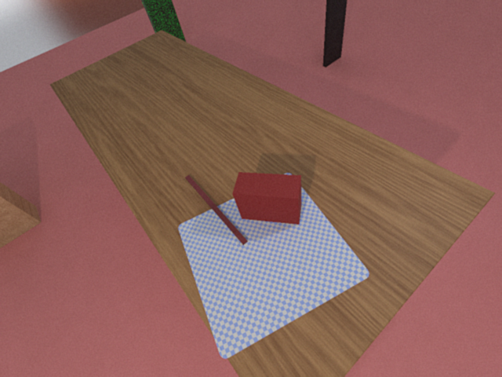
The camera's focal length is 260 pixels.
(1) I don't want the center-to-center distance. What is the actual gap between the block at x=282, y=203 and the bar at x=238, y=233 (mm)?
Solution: 27
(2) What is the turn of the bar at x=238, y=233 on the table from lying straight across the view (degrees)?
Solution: 52
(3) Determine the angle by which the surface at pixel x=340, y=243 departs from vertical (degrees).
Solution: 89
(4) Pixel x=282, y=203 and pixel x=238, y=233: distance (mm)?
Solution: 142
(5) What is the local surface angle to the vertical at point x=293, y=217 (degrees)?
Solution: 0
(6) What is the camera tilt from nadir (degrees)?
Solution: 38
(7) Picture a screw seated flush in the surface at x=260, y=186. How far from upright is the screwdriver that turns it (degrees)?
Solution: 0
